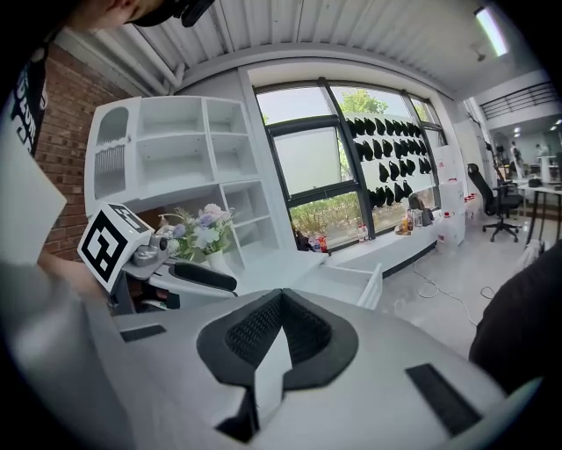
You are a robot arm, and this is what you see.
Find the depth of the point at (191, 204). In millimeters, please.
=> 799 millimeters
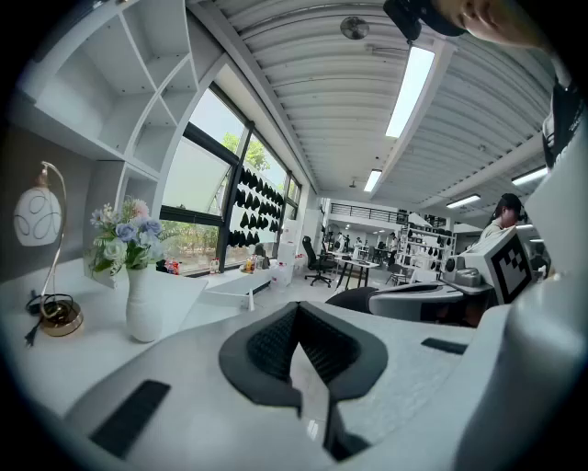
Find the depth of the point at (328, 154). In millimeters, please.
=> 2680 millimeters
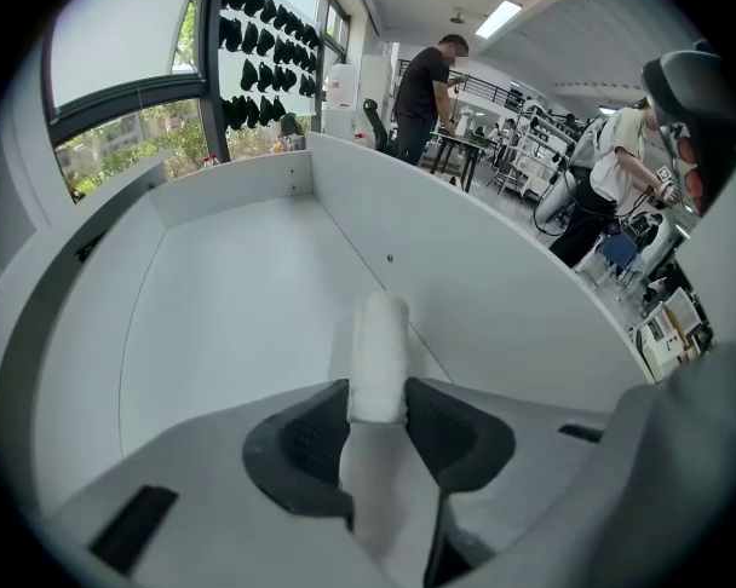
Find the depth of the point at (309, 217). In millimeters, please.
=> 260 millimeters
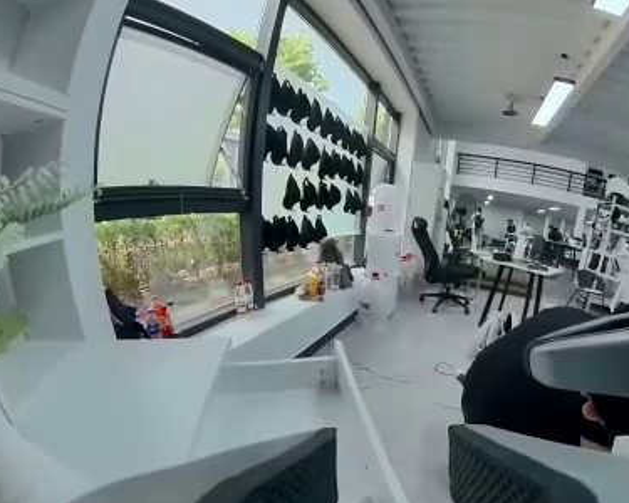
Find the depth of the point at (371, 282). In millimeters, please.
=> 2223 millimeters
